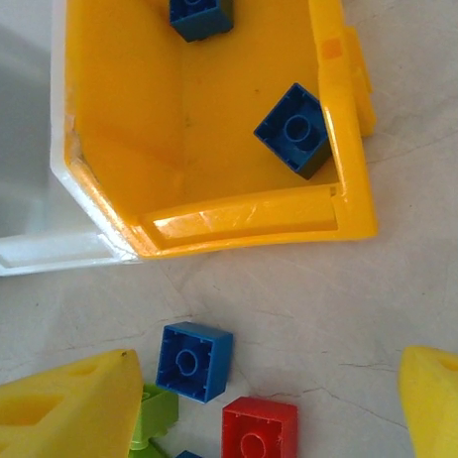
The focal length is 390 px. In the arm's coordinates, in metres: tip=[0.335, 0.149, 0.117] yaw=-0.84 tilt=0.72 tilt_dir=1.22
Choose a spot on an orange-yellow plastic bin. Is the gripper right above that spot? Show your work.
Orange-yellow plastic bin: pixel (346, 161)
Going straight down, the gripper lands at: (350, 325)
Gap right in the picture ≈ 0.013 m
Gap up in the picture ≈ 0.062 m
Picture right, in the arm's axes = (cos(yaw), sin(yaw)) = (cos(-0.84), sin(-0.84)) = (0.667, -0.745)
Picture up, in the arm's axes = (-sin(yaw), cos(yaw)) = (0.745, 0.667)
Move = gap right × picture right + gap up × picture up = 0.013 × (0.667, -0.745) + 0.062 × (0.745, 0.667) = (0.055, 0.032) m
Target = tip + move = (0.335, 0.149) + (0.055, 0.032) = (0.390, 0.181) m
Length of the move = √(0.055² + 0.032²) = 0.064 m
Lined up (within 0.02 m)? 0.064 ≥ 0.02, so no
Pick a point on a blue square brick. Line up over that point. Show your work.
Blue square brick: pixel (193, 359)
Going straight down, the gripper lands at: (350, 325)
Gap right in the picture ≈ -0.081 m
Gap up in the picture ≈ -0.019 m
Picture right, in the arm's axes = (cos(yaw), sin(yaw)) = (cos(-0.84), sin(-0.84)) = (0.667, -0.745)
Picture up, in the arm's axes = (-sin(yaw), cos(yaw)) = (0.745, 0.667)
Move = gap right × picture right + gap up × picture up = -0.081 × (0.667, -0.745) + (-0.019) × (0.745, 0.667) = (-0.068, 0.048) m
Target = tip + move = (0.335, 0.149) + (-0.068, 0.048) = (0.267, 0.197) m
Length of the move = √((-0.068)² + 0.048²) = 0.083 m
Lined up before the move (within 0.02 m)? 0.083 ≥ 0.02, so no
